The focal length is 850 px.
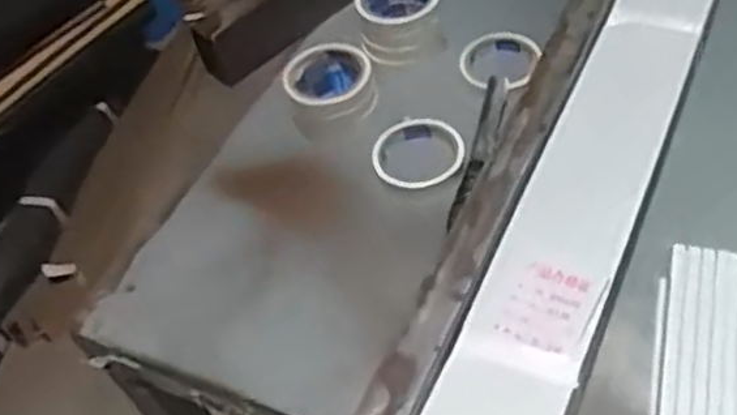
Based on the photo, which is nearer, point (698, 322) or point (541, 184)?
point (698, 322)

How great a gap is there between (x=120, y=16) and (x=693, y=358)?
5.166ft

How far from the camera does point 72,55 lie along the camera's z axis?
1886 mm

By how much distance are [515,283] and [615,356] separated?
4.18 inches

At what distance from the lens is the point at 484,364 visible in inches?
25.60

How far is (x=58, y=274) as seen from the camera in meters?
1.75

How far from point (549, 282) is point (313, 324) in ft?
0.69

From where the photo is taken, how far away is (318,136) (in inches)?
34.58

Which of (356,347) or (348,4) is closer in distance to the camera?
(356,347)

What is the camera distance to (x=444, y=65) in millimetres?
909

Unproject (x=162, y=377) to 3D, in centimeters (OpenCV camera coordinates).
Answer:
(-17.7, 14.8, 79.2)

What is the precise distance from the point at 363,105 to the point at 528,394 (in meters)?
0.38

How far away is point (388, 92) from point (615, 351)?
364 mm

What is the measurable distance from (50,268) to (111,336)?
1032mm

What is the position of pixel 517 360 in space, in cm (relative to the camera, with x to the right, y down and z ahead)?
(11.5, 11.6, 64.4)

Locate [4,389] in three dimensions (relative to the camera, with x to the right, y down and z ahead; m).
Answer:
(-0.672, 0.336, 1.725)

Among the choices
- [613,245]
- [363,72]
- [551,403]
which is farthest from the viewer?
[363,72]

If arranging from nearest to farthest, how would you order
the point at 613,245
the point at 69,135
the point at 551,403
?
the point at 551,403, the point at 613,245, the point at 69,135

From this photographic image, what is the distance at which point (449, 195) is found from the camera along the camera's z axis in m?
0.83

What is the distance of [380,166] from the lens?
0.85 meters

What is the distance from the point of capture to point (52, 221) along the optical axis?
1.89 metres

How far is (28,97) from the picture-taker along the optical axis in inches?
73.17
